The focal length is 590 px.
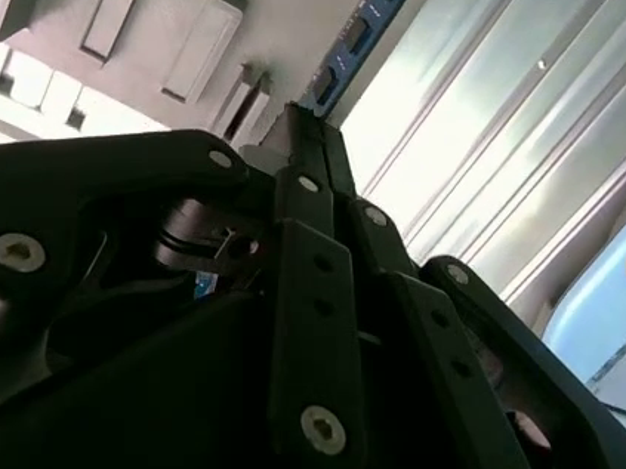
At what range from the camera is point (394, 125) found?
313 millimetres

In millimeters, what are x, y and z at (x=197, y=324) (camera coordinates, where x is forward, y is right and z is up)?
(82, -16, -13)

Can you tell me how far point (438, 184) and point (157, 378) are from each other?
282 mm

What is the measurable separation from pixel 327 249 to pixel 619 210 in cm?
30.1

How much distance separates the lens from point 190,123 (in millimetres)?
296

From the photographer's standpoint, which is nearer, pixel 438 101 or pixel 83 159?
pixel 83 159

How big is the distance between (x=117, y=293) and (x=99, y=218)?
0.57 inches

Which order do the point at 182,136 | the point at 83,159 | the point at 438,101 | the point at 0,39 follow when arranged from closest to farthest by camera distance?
the point at 83,159
the point at 182,136
the point at 0,39
the point at 438,101

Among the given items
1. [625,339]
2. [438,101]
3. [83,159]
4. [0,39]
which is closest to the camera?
[83,159]

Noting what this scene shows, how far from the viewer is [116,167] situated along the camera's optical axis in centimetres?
9.6

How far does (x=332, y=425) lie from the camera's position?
0.231 ft

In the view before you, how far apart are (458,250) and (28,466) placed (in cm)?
32.6

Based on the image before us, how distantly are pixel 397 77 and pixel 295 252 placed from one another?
0.224 m

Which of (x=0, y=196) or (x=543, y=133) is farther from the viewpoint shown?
(x=543, y=133)

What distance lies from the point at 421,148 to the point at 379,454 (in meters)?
0.259

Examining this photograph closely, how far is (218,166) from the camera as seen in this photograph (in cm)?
11.3

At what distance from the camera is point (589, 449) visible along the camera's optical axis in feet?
0.324

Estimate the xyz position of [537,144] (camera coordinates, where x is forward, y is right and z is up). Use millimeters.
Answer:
(325, 121, 49)

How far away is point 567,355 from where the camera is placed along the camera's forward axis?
1.174ft

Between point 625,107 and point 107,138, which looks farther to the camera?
point 625,107

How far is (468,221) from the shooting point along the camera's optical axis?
1.147 ft

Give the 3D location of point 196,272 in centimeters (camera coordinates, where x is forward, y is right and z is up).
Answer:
(11.5, -2.3, -0.8)

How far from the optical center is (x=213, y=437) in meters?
0.069
